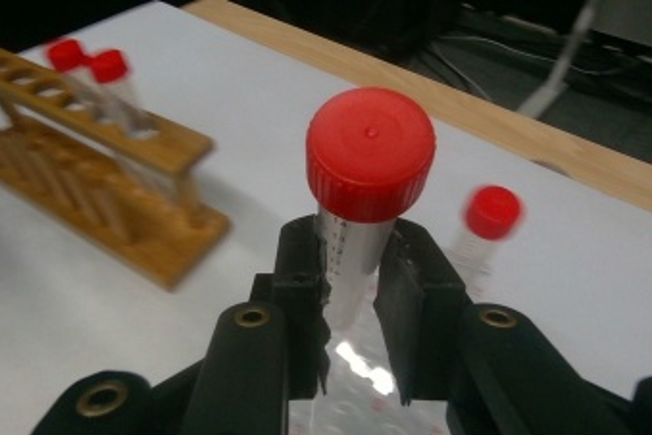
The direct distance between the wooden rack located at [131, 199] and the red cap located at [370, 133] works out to 29.9 centimetres.
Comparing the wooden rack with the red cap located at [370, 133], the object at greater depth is the wooden rack.
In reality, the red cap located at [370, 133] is 1.6 centimetres wide.
